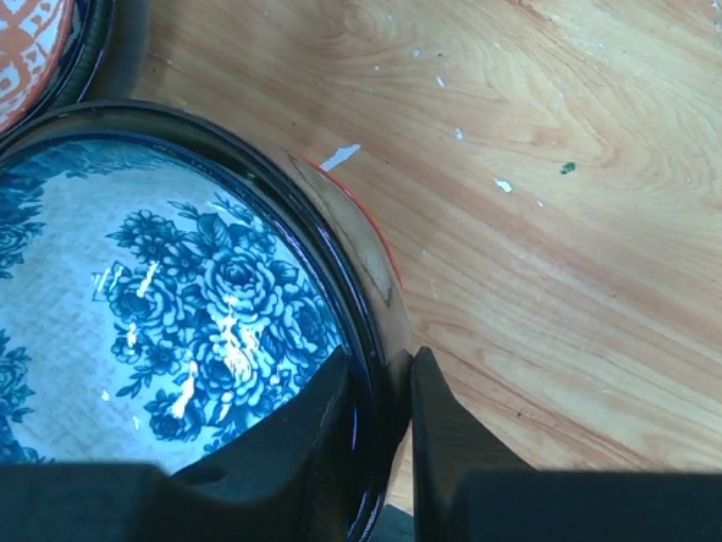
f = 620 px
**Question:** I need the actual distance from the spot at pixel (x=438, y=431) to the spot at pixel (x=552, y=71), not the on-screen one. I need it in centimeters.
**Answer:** 18.1

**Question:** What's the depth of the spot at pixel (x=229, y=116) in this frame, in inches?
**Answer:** 9.8

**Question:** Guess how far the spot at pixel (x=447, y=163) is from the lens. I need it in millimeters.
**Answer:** 240

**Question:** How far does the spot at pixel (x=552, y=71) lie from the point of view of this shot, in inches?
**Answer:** 9.1

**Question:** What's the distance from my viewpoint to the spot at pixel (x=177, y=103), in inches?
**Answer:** 9.9

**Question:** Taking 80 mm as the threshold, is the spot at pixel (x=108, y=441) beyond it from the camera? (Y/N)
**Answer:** Y

